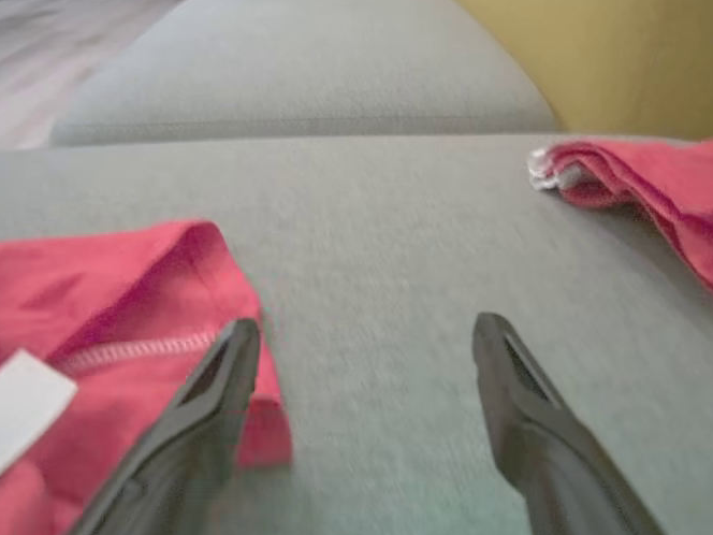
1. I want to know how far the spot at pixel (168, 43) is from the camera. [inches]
26.3 inches
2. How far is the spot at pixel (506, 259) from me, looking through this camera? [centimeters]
24.0 centimeters
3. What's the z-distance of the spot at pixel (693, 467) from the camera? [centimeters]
15.7 centimeters
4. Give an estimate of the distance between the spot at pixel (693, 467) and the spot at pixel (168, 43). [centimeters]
70.1 centimeters
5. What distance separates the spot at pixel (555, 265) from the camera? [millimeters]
237 millimeters
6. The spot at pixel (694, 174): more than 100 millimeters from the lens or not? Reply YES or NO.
YES
